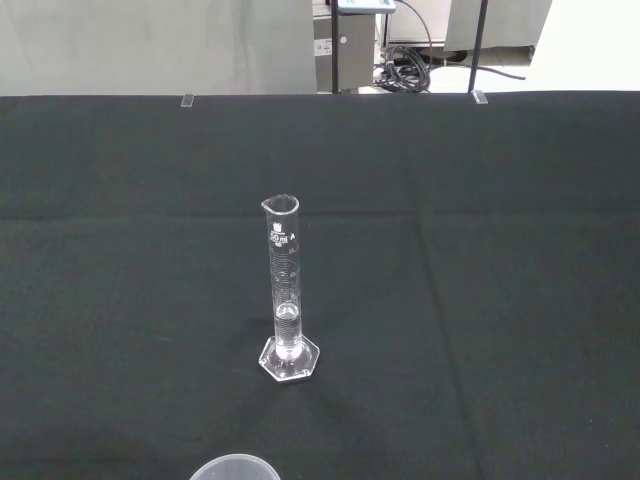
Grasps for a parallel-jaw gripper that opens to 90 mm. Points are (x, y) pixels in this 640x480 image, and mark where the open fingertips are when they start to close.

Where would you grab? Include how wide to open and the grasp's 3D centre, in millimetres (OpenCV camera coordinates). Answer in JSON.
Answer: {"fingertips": [[253, 228], [310, 231]], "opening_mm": 48, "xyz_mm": [-34, -9, 517]}

